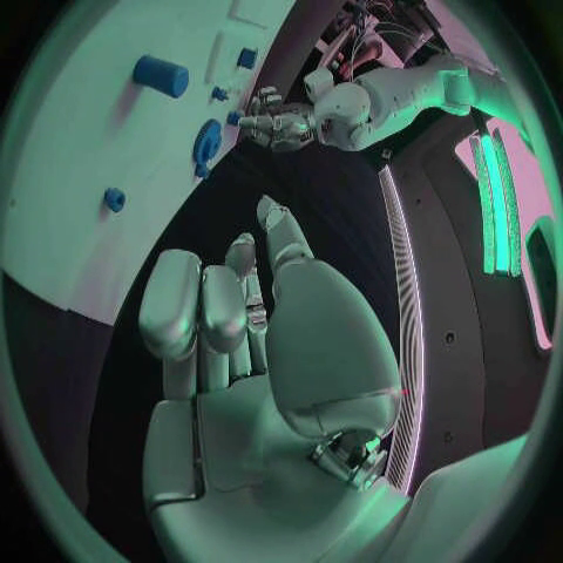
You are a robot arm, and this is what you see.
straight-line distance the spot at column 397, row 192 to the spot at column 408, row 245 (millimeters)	837
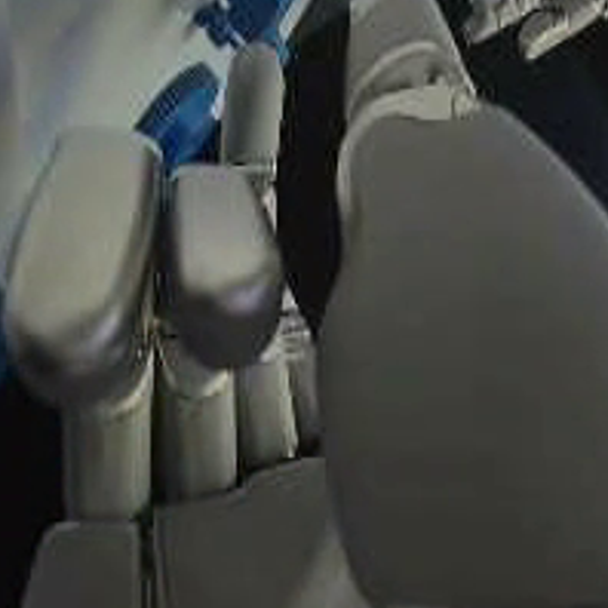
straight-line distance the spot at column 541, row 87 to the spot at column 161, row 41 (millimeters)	1844
